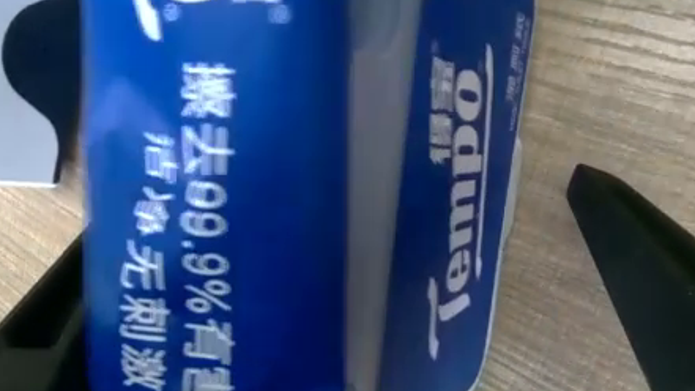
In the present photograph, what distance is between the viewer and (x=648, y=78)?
135 mm

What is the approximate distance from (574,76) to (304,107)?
108 mm

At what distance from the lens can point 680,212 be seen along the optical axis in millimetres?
132

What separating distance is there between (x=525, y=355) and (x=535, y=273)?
24mm

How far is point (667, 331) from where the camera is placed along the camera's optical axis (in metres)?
0.09

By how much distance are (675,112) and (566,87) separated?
26mm

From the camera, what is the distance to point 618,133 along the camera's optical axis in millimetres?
138

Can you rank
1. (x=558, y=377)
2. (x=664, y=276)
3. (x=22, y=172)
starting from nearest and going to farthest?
(x=664, y=276) < (x=558, y=377) < (x=22, y=172)

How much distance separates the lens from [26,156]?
20.5cm

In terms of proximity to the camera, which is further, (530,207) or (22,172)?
(22,172)

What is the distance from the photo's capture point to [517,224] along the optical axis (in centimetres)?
14.9

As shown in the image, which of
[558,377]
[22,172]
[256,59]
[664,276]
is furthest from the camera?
[22,172]

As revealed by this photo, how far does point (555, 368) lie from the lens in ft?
0.48

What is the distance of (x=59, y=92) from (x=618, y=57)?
0.20 metres

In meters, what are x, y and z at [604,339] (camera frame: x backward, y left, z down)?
(-0.141, -0.070, 0.039)

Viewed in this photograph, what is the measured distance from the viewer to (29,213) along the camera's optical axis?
241mm

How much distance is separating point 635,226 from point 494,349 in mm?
65

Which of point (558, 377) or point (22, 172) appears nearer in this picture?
point (558, 377)

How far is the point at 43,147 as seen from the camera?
0.687 feet

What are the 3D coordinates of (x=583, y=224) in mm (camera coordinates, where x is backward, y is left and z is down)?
(-126, -57, 7)

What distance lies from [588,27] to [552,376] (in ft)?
0.32

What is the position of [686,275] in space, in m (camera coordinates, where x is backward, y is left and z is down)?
(-0.089, -0.057, 0.014)
